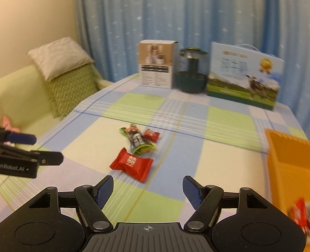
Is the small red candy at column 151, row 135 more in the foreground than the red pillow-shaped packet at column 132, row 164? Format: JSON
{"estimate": false}
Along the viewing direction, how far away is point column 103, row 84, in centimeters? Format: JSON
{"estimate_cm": 126.2}
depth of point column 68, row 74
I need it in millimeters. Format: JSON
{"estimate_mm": 1052}
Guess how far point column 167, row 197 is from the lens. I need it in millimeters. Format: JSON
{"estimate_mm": 244}
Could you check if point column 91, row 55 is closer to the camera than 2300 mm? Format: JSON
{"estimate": true}
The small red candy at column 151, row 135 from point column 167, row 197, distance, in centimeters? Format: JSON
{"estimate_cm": 15.1}
